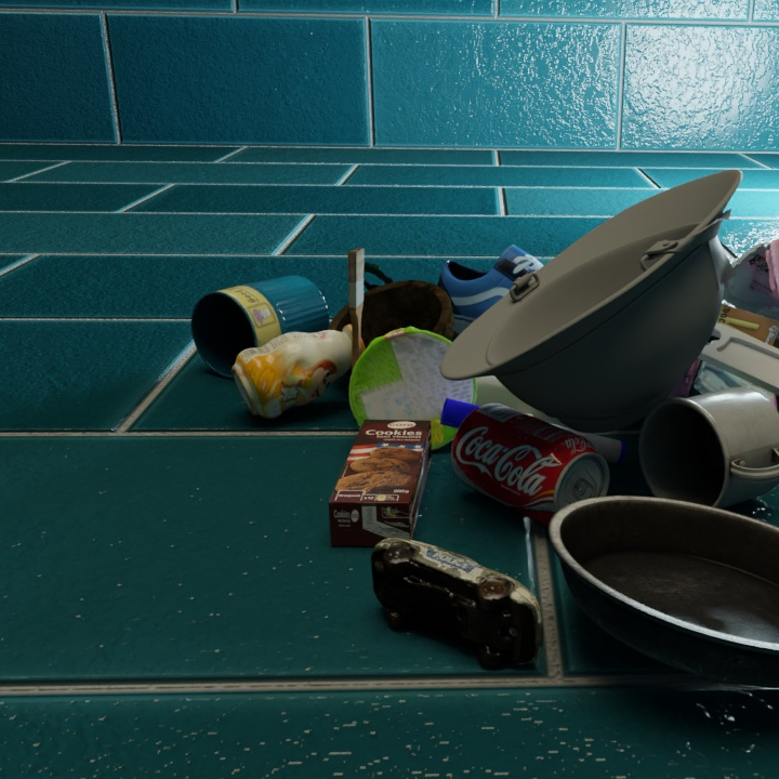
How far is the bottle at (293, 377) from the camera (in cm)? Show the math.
Edges: (237, 388), (352, 340)
Real size parallel to the image plane ≈ 10.6 cm
Size in the image = sqrt((352 - 237)^2 + (388 - 340)^2) = 125 px
Focal length ≈ 990 px
Depth = focal length * real size / size in the image = 990 * 10.6 / 125 = 84.0 cm
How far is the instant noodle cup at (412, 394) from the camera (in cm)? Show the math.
Edges: (355, 364), (473, 402)
Real size parallel to the image plane ≈ 10.2 cm
Size in the image = sqrt((473 - 355)^2 + (402 - 364)^2) = 124 px
Depth = focal length * real size / size in the image = 990 * 10.2 / 124 = 81.4 cm
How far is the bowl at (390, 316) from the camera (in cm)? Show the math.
Edges: (328, 327), (453, 316)
Real size parallel to the image plane ≈ 11.8 cm
Size in the image = sqrt((453 - 328)^2 + (327 - 316)^2) = 125 px
Depth = focal length * real size / size in the image = 990 * 11.8 / 125 = 93.5 cm
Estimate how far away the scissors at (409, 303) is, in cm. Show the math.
Edges: (364, 303), (453, 303)
Real size parallel to the image plane ≈ 9.5 cm
Size in the image = 453 - 364 = 89 px
Depth = focal length * real size / size in the image = 990 * 9.5 / 89 = 105.7 cm
